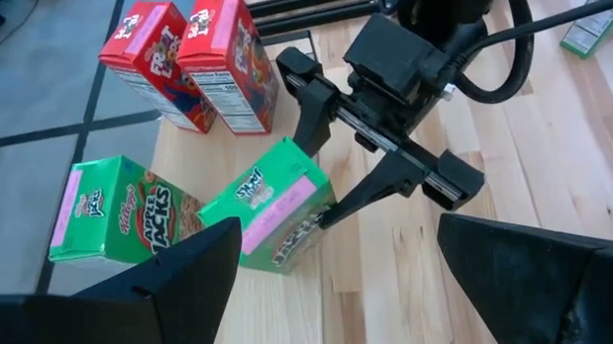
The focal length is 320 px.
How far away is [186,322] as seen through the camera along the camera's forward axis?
2.76 inches

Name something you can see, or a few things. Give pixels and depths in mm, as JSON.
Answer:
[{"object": "box", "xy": [271, 215], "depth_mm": 180}]

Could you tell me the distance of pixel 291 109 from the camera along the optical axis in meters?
0.362

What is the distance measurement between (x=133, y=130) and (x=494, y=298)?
6.637 ft

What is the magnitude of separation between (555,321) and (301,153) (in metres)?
0.139

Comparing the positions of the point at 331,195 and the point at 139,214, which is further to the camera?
the point at 139,214

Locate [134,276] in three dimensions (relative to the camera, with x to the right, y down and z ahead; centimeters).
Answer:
(-3.6, 2.2, 6.6)

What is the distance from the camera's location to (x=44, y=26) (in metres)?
2.519

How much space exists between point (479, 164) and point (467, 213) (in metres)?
0.072

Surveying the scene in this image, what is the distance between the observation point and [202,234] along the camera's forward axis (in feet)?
0.294

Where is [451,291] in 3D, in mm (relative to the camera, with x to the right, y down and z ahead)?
(175, 144, 382)

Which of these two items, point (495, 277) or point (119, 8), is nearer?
point (495, 277)

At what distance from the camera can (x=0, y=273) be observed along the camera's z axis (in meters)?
1.658

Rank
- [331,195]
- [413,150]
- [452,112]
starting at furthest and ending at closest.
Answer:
[452,112] > [413,150] > [331,195]

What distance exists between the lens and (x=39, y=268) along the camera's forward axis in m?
1.602

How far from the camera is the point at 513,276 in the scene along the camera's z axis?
7.2 cm

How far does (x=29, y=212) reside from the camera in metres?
1.778

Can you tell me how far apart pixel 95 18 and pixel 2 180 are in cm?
131.0
